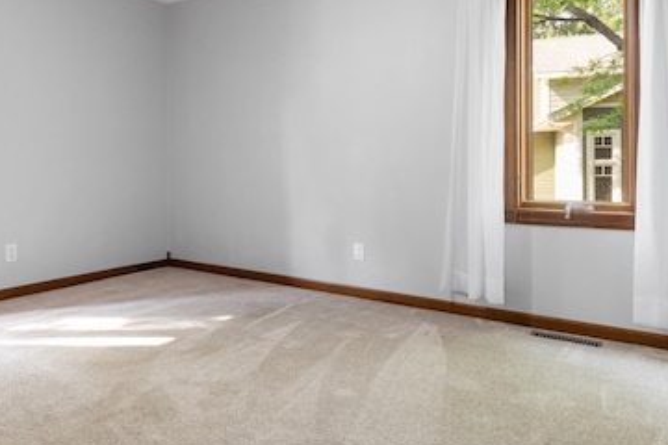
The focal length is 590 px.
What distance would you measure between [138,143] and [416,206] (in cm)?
275

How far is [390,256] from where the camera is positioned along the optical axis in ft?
14.9

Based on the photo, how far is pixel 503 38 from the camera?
386 centimetres

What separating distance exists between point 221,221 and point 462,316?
2382 millimetres

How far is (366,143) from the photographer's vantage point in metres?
4.58

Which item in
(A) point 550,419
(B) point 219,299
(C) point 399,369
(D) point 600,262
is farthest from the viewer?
(B) point 219,299

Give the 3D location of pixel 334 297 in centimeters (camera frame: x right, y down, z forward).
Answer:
(-1, 57, 468)

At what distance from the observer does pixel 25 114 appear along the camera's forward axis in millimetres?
4372

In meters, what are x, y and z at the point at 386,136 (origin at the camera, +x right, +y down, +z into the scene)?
(0.38, -0.66, 4.48)

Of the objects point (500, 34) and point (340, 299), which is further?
point (340, 299)

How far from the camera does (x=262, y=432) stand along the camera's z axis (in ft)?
7.76

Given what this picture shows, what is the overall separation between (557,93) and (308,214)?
2067 millimetres

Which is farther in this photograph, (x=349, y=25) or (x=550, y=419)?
(x=349, y=25)

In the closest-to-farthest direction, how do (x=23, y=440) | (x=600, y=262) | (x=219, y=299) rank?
(x=23, y=440) < (x=600, y=262) < (x=219, y=299)

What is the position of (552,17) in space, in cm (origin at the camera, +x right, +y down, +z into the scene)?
(139, -134, 392)

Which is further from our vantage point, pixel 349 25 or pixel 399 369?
pixel 349 25

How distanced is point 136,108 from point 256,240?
173cm

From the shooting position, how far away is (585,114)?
3869 millimetres

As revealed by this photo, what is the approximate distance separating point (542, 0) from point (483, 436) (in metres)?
2.83

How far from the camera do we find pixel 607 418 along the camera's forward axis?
2694 mm

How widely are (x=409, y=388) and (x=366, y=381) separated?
203 mm

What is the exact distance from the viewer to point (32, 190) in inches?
177

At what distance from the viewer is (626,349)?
11.9 ft
